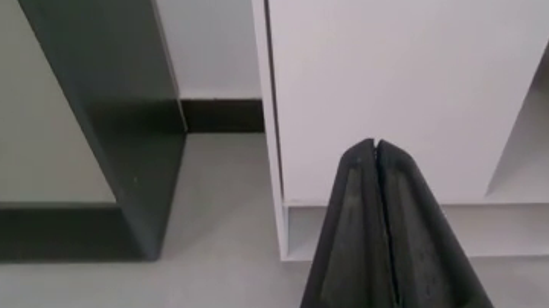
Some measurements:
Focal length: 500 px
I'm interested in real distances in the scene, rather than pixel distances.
Euclidean the point at (67, 16)–the point at (261, 241):
10.5 inches
